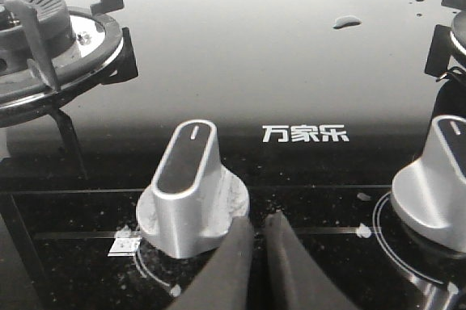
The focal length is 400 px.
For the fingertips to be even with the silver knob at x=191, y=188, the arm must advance 0.6 in.
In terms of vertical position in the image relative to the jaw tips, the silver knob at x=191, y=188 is further up.
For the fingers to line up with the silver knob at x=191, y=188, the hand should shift 0.8 in left.
